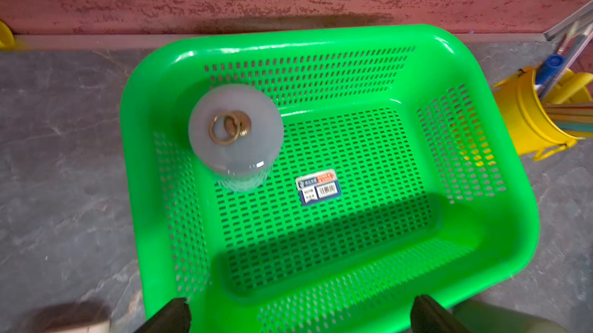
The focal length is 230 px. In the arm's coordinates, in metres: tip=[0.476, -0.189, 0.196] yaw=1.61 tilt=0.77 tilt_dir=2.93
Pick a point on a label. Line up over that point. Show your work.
Label: at (317, 185)
Going straight down, the gripper lands at: (263, 268)
Offset right in the picture ~ 0.065 m
Offset up in the picture ~ 0.093 m
Picture right, in the arm's axes = (cos(yaw), sin(yaw)) = (cos(1.61), sin(1.61)) = (-0.039, 0.999)
Picture up, in the arm's axes = (-sin(yaw), cos(yaw)) = (-0.999, -0.039)
Move = offset right * picture right + offset up * picture up = 0.065 * (-0.039, 0.999) + 0.093 * (-0.999, -0.039) = (-0.095, 0.061) m
Target = tip + move = (0.476, -0.189) + (-0.095, 0.061) = (0.381, -0.128) m
Distance to move = sqrt((-0.095)**2 + 0.061**2) = 0.113 m
Lined up before the move (within 0.02 m)? 0.113 >= 0.02, so no
